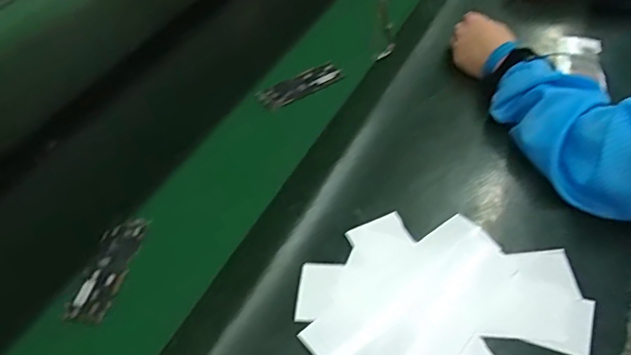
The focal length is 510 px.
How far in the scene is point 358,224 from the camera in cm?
55.5

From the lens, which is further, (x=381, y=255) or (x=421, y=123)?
(x=421, y=123)

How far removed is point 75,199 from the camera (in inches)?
26.02

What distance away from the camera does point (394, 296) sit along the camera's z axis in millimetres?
499

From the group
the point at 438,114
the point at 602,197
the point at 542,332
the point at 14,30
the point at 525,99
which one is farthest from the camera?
the point at 14,30

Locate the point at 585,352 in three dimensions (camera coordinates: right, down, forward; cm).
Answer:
(24.3, 15.7, 43.3)

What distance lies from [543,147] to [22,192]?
1.963 ft

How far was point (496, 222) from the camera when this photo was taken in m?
0.53

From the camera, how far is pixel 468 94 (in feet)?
2.26

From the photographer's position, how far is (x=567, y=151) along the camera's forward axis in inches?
21.03

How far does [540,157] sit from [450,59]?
0.22 m

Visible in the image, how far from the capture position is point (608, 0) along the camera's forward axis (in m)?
0.76

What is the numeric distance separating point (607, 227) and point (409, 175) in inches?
8.64

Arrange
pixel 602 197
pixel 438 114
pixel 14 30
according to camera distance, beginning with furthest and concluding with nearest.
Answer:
pixel 14 30 > pixel 438 114 > pixel 602 197

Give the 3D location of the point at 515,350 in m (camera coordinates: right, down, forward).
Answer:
(0.185, 0.160, 0.451)

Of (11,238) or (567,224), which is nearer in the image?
(567,224)

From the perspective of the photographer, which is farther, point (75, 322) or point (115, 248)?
point (115, 248)

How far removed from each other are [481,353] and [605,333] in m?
0.12

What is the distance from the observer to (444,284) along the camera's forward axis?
0.50 meters

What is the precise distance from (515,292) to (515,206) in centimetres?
10.7

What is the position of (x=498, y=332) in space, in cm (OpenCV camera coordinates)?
(17.4, 14.7, 46.5)

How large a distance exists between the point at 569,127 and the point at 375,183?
0.22m

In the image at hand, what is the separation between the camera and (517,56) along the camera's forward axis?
2.131ft
